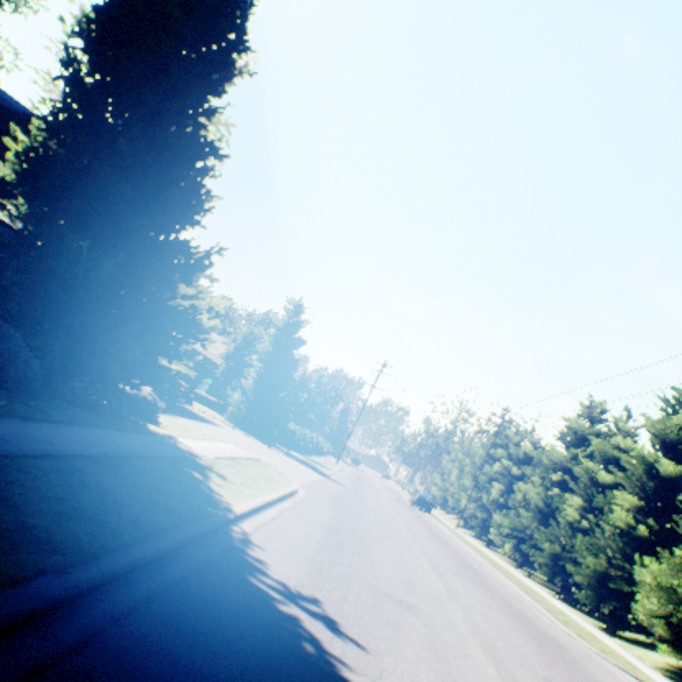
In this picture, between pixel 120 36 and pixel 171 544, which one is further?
pixel 120 36

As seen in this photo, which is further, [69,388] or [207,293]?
[207,293]

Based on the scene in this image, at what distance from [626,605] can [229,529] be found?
73.0 feet

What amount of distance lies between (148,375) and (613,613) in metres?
20.7

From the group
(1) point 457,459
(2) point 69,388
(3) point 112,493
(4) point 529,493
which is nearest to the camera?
(3) point 112,493

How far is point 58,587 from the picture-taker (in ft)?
11.7

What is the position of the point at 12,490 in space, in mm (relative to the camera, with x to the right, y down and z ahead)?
(-3038, 1382, 4845)

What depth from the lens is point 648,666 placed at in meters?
16.3

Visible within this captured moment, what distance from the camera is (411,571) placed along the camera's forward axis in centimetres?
1234

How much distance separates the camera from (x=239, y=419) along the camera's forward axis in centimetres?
3508

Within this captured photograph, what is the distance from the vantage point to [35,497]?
16.3 ft

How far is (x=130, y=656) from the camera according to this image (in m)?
3.44

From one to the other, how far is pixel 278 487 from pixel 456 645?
24.6ft

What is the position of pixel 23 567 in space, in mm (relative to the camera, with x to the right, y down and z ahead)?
(-2182, 1559, 3608)

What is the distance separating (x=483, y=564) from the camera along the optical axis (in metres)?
24.9

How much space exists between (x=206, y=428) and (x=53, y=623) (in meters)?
19.8

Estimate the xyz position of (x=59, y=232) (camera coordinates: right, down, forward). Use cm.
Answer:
(-679, -261, 1265)

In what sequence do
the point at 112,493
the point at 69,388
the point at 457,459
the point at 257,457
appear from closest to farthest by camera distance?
the point at 112,493
the point at 69,388
the point at 257,457
the point at 457,459

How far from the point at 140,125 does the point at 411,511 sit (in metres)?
33.9

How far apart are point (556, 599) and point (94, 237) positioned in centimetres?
2439

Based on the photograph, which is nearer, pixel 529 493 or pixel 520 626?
pixel 520 626

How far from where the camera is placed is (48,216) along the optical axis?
12.5 meters

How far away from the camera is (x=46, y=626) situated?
3305 millimetres
